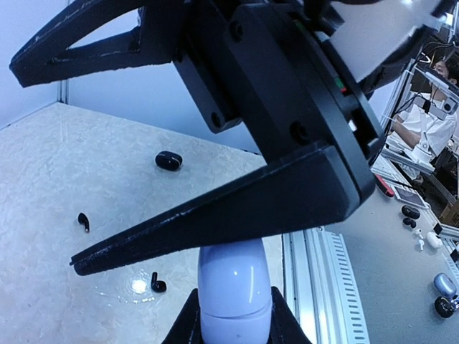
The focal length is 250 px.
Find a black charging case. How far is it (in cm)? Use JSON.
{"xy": [168, 160], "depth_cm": 50.0}
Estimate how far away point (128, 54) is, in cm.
9.5
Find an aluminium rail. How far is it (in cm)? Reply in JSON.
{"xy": [315, 287], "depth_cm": 33.3}
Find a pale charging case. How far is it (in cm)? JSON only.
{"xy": [233, 287], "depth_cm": 6.3}
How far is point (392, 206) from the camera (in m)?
0.62
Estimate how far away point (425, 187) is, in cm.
321.9
